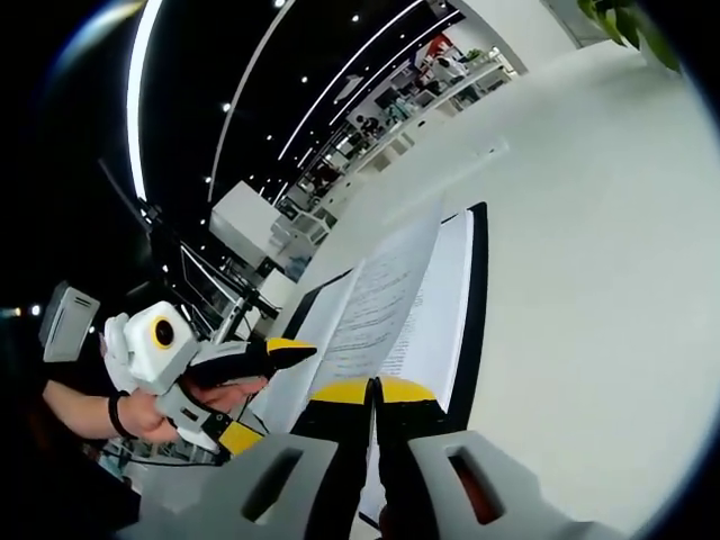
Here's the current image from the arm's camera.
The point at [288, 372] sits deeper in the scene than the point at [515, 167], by 117 mm.
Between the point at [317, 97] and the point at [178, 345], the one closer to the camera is the point at [178, 345].
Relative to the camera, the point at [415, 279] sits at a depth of 248 mm.
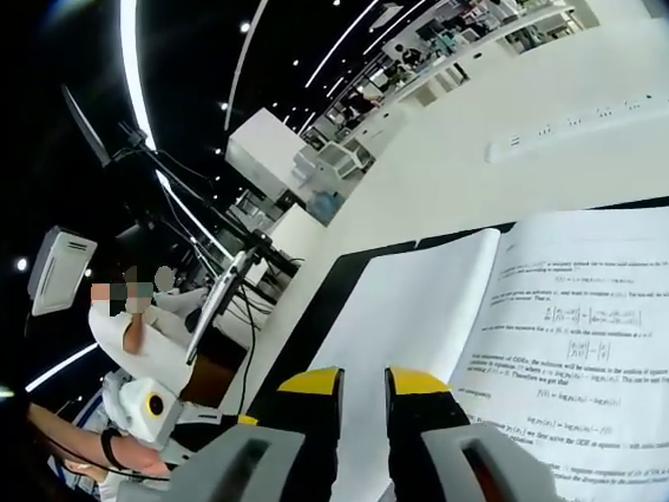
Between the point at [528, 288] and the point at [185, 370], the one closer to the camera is the point at [528, 288].
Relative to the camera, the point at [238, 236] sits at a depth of 568 mm.
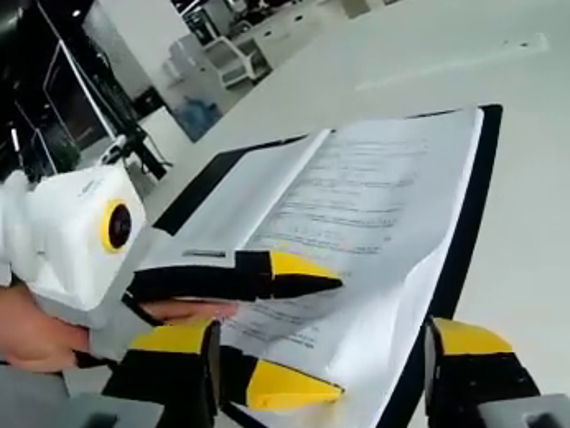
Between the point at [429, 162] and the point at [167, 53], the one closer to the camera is the point at [429, 162].
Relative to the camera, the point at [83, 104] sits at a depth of 616 mm.
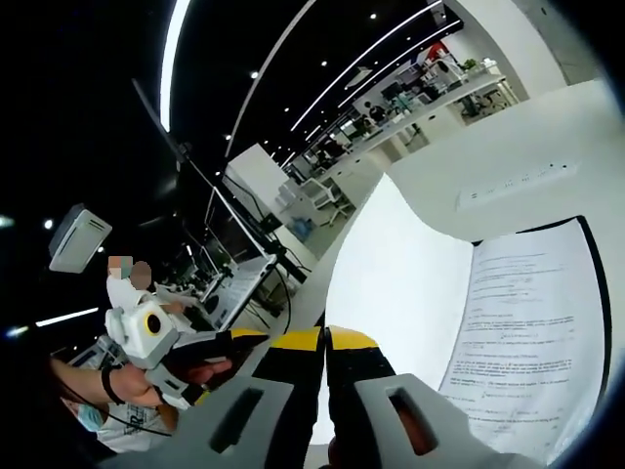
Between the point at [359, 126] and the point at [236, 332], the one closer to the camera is the point at [236, 332].
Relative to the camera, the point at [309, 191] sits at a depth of 3391 mm.
